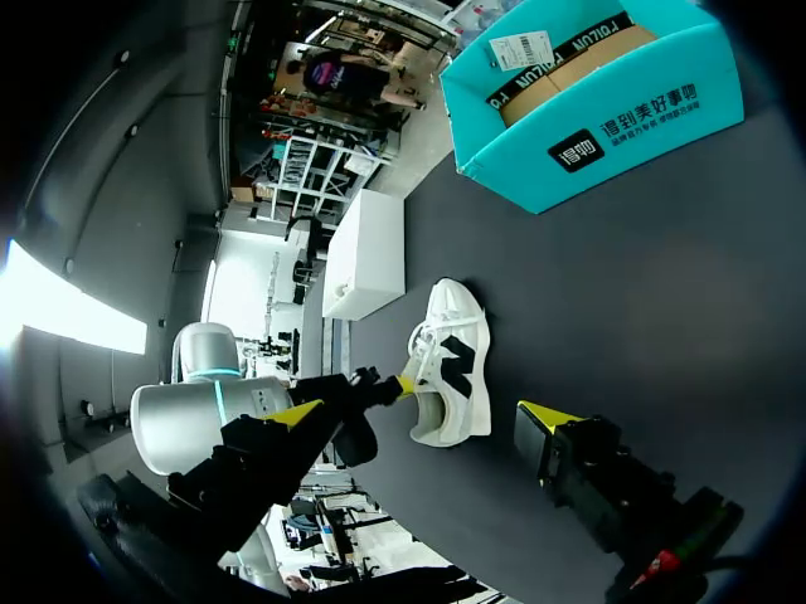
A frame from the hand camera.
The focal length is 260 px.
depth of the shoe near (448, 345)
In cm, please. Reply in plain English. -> The shoe near (448, 345) is at a depth of 40.8 centimeters.
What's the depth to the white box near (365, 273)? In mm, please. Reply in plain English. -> The white box near (365, 273) has a depth from the camera of 635 millimeters.
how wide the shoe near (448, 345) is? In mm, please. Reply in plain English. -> The shoe near (448, 345) is approximately 121 millimeters in width.
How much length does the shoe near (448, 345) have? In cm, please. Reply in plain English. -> The longest visible dimension of the shoe near (448, 345) is 27.5 centimeters.
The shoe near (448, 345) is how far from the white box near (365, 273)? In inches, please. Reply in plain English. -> The actual distance between the white box near (365, 273) and the shoe near (448, 345) is close to 12.7 inches.
